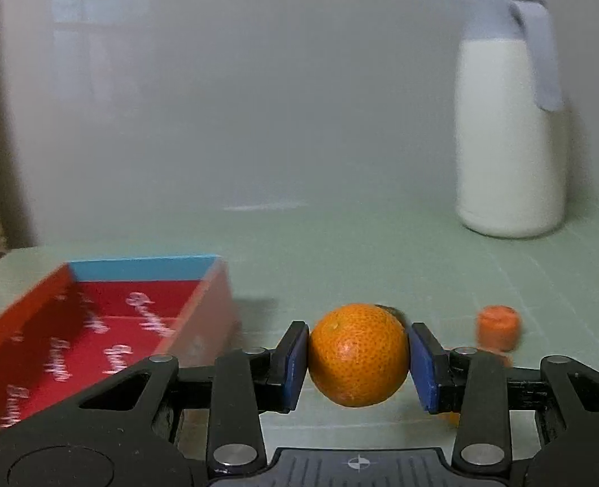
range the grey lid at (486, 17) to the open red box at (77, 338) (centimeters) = 49.6
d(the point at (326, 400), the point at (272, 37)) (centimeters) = 44.3
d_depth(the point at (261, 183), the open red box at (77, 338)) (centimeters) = 23.0
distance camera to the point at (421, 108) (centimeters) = 49.9
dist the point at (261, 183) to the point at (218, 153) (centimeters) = 7.4
